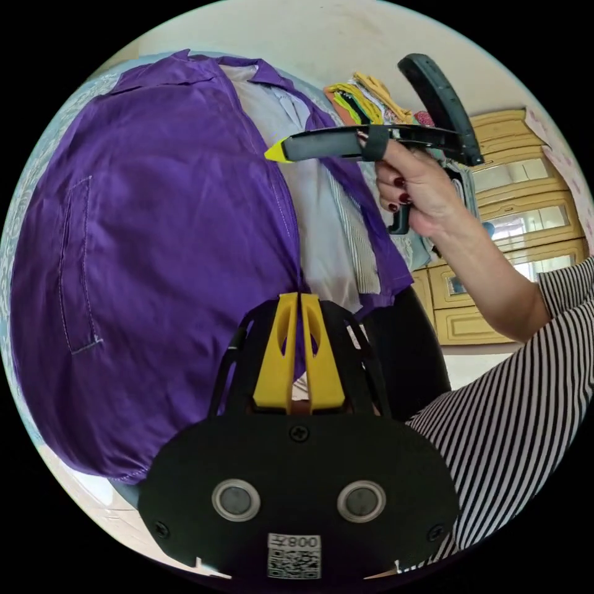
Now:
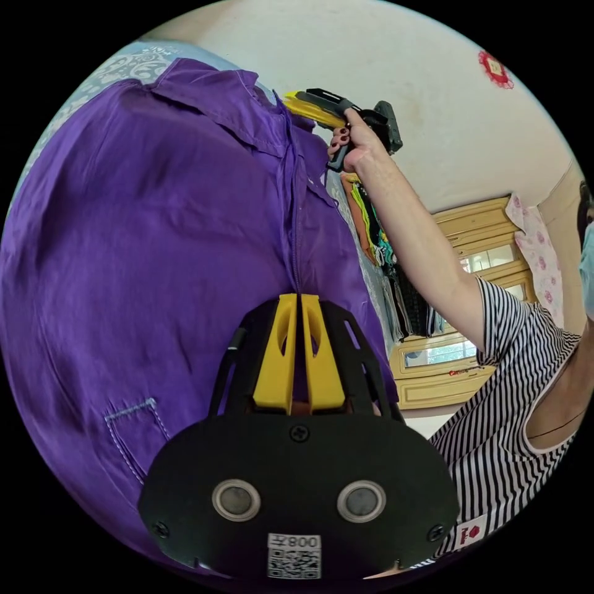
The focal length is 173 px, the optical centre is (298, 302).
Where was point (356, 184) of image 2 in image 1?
[338, 91]
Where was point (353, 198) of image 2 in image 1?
[336, 103]
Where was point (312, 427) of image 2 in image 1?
on the gripper
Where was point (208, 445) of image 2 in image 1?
on the gripper
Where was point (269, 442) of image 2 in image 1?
on the gripper
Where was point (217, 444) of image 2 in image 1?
on the gripper
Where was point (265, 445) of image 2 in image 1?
on the gripper
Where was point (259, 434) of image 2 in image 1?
on the gripper
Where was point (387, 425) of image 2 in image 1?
on the gripper
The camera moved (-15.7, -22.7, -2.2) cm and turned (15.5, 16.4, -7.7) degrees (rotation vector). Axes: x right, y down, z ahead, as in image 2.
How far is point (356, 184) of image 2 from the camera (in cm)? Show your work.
Match in image 1: (338, 91)
Lens distortion: too large to triangulate
Depth by eye ≈ 77.3 cm
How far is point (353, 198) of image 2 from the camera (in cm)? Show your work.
Match in image 1: (336, 103)
Lens distortion: too large to triangulate
Depth by eye ≈ 78.1 cm
